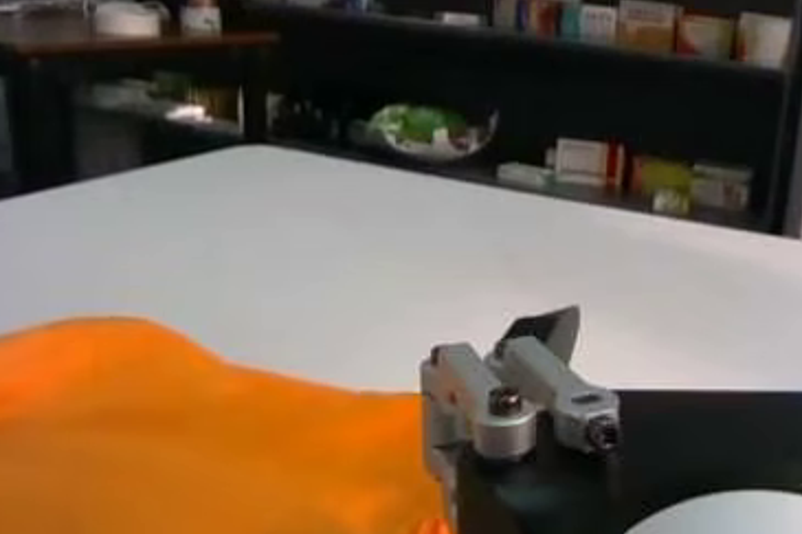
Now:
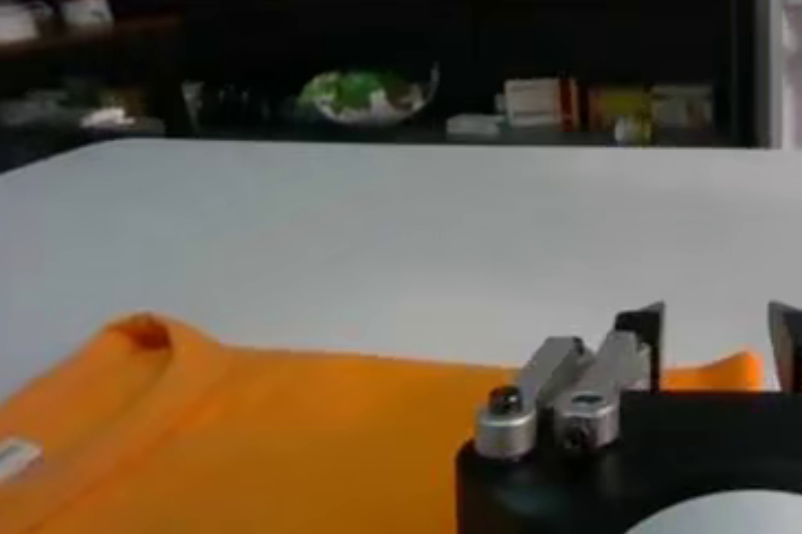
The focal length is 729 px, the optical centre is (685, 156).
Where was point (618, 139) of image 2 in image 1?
[656, 209]
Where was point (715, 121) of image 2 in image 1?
[749, 207]
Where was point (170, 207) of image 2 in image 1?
[315, 211]
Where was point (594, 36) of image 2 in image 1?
[647, 109]
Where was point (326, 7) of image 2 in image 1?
[406, 45]
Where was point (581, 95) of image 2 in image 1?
[626, 162]
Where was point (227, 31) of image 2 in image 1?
[311, 53]
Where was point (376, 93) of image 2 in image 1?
[439, 130]
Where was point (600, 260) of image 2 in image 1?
[675, 311]
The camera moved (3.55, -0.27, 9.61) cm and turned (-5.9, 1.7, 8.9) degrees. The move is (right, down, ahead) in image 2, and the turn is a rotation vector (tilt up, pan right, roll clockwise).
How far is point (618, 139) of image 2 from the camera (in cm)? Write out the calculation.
In image 1: (656, 209)
Lens distortion: small
With the camera's turn undone = (656, 209) rotated by (5.9, -1.7, -8.9) degrees = (637, 140)
Parallax in x = 637 - 618 = 19 px
Pixels from centre = 637 - 685 = -48 px
Depth = (focal length * move right - pixels from centre * move ahead) / parallax = (729 * 3.55 - (-48) * 9.61) / 19 = (2587.95 - (-461.28)) / 19 = 3049.23 / 19 = 160.5 cm
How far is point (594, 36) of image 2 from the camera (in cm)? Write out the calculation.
In image 1: (647, 109)
Lens distortion: small
With the camera's turn undone = (647, 109) rotated by (5.9, -1.7, -8.9) degrees = (612, 41)
Parallax in x = 612 - 594 = 18 px
Pixels from centre = 612 - 685 = -73 px
Depth = (focal length * move right - pixels from centre * move ahead) / parallax = (729 * 3.55 - (-73) * 9.61) / 18 = (2587.95 - (-701.53)) / 18 = 3289.48 / 18 = 182.7 cm
